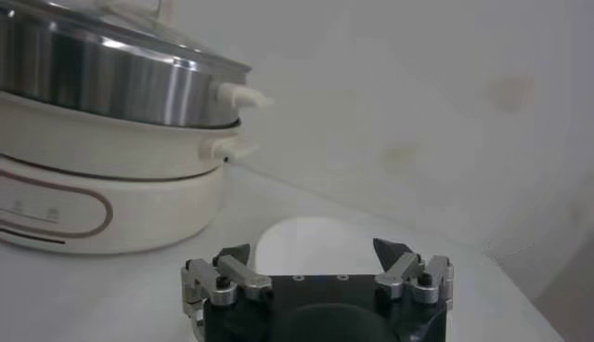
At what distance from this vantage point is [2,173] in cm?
25.6

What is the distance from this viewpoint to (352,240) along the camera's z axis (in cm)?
49.4

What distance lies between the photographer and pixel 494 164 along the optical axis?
62.0 cm

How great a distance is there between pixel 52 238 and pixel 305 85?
50.8cm

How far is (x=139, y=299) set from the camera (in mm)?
281

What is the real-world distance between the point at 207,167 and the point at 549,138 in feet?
2.114

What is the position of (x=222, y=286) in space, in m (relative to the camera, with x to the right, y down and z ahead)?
(-0.037, 0.052, 0.145)

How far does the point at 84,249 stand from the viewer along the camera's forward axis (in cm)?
29.6

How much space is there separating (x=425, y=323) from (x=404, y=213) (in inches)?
22.61

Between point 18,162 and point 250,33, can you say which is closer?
point 18,162

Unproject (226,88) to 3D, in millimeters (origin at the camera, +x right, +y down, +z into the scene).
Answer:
(-76, -92, 321)

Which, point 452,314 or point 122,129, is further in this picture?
point 452,314

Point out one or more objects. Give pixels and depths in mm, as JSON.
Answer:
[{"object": "steamer", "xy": [111, 89], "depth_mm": 256}]

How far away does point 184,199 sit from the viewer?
345mm

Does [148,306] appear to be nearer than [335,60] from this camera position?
Yes

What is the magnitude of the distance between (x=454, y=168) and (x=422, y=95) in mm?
167

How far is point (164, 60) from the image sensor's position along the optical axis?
271 millimetres

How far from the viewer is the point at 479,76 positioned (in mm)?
587
